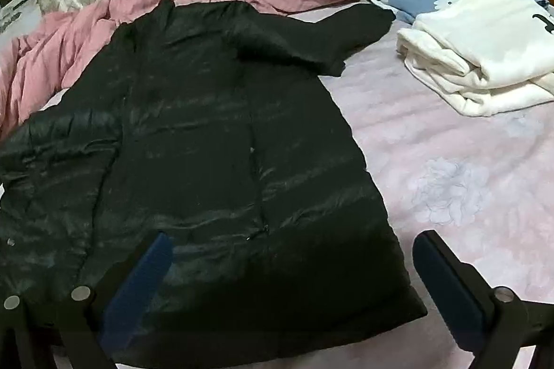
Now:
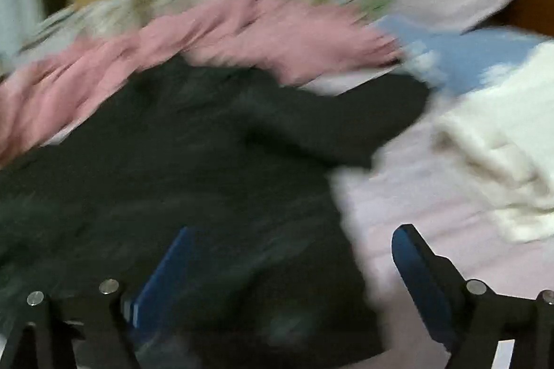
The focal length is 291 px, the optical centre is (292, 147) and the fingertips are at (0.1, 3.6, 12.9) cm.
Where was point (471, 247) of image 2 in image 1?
[434, 119]
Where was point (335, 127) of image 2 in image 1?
[315, 42]
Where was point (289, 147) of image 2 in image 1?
[278, 59]
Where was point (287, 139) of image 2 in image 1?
[276, 53]
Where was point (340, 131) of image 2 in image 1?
[320, 45]
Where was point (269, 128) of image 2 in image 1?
[259, 44]
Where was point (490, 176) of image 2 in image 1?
[441, 72]
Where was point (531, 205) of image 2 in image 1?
[474, 89]
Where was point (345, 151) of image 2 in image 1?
[326, 59]
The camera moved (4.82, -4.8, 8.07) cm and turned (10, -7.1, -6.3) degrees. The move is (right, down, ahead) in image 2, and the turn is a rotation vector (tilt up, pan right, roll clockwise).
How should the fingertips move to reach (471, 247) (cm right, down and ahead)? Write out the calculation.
In image 1: (434, 119)
Lens distortion: too large to triangulate
Depth by eye ~ 20.3 cm
Right of the camera ~ 15.3 cm
Down from the camera ~ 8.5 cm
From the fingertips = (right, down, depth) - fingertips = (15.3, 8.5, 20.3) - (0.1, 3.6, 12.9) = (15.2, 4.9, 7.4) cm
Between the fingers? no
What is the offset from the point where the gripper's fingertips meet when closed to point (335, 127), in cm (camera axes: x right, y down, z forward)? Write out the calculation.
In image 1: (315, 42)
Lens distortion: too large to triangulate
Depth by eye ~ 34.4 cm
Right of the camera = (x - centre x) * depth / focal length = (335 - 292) * 34.4 / 291 = 5.1 cm
Down from the camera = (y - centre y) * depth / focal length = (127 - 147) * 34.4 / 291 = -2.4 cm
From the fingertips = (right, down, depth) - fingertips = (5.1, -2.4, 34.4) - (0.1, 3.6, 12.9) = (5.0, -6.0, 21.5) cm
Between the fingers? no
